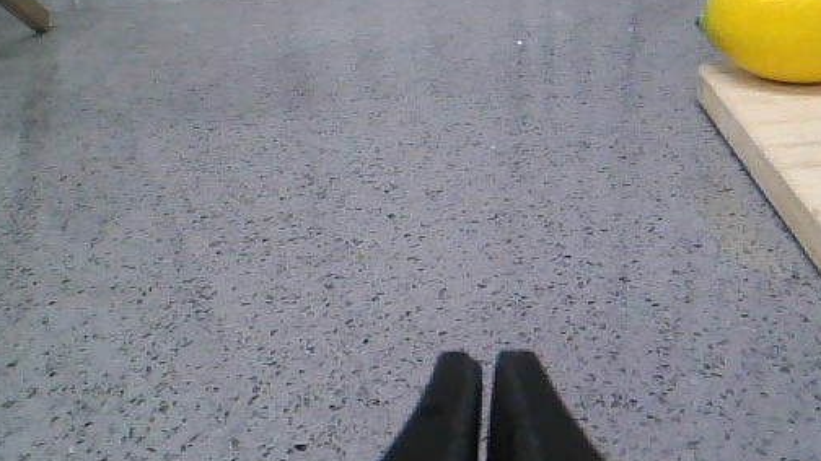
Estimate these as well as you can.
From the wrist cam's point of view, where is the lemon located at (818, 2) relative to the gripper's aim, horizontally and vertically? I need it in inches.
=> right: 5.3 inches, then up: 1.0 inches
Along the gripper's pointing direction, would the lemon located at (818, 2) lie beyond a 20 inches advance? (Y/N)
=> N
